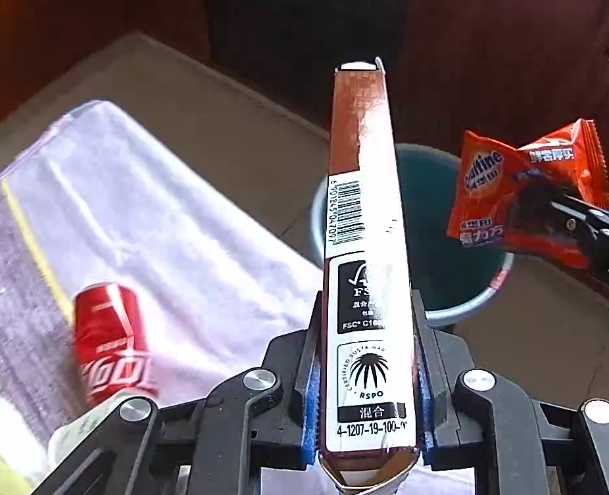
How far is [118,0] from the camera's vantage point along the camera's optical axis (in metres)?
1.153

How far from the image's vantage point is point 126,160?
1.377 feet

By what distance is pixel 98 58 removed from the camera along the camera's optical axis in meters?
1.251

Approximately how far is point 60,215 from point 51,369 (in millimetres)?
168

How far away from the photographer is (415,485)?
10.03 inches

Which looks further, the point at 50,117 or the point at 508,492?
the point at 50,117

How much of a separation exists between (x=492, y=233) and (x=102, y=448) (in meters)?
0.197

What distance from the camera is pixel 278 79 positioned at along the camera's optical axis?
989mm

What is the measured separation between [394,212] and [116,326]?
0.245 metres

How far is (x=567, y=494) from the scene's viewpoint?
5.6 cm

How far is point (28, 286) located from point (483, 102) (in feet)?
2.377

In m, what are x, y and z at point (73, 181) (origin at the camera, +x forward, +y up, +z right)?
(0.406, 0.067, -0.268)

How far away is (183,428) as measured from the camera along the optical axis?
0.245 ft

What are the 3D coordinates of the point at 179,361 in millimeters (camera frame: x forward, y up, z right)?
(310, -93, -103)

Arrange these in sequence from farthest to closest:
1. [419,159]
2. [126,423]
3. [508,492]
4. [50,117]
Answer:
[50,117]
[419,159]
[126,423]
[508,492]

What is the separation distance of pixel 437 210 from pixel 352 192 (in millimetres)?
456

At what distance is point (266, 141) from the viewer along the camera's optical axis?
3.530 ft

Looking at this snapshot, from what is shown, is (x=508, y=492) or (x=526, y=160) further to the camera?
(x=526, y=160)

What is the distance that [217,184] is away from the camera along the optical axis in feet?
3.315

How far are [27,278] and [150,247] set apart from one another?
0.148m

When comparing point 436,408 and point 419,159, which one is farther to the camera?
point 419,159

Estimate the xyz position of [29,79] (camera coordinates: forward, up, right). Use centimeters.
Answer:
(108.3, 53.4, -98.5)

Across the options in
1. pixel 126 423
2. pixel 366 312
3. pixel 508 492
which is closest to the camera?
pixel 508 492
